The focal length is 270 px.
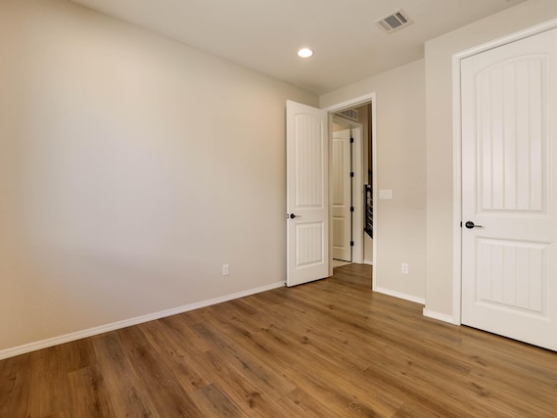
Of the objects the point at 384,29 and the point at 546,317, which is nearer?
the point at 546,317

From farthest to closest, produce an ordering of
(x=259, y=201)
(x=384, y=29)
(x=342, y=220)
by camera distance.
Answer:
(x=342, y=220) > (x=259, y=201) > (x=384, y=29)

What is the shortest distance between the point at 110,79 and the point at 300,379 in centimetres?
280

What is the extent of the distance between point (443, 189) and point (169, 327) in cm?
286

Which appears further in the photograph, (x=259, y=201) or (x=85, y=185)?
(x=259, y=201)

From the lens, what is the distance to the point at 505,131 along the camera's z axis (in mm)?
2215

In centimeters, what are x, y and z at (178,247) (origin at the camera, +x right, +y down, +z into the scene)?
(-101, 39, 278)

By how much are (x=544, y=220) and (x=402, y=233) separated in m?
1.30

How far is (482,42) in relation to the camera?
2.32m

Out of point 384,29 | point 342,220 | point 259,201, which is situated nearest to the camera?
point 384,29

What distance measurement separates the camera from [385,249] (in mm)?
3371

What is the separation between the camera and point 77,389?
5.49 feet

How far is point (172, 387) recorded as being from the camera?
1.68 m

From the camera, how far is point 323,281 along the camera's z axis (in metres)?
3.87

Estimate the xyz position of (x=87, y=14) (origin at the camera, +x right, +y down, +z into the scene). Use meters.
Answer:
(-1.59, -1.62, 2.29)

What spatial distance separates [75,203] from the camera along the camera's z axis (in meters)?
2.24

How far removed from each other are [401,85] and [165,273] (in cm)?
332

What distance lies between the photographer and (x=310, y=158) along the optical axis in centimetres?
377

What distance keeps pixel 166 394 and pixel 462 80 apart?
334cm

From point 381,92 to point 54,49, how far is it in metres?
3.26

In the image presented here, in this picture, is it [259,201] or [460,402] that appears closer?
[460,402]

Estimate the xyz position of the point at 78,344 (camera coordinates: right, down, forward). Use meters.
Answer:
(-1.58, 1.07, 2.18)

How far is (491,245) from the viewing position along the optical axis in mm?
2311
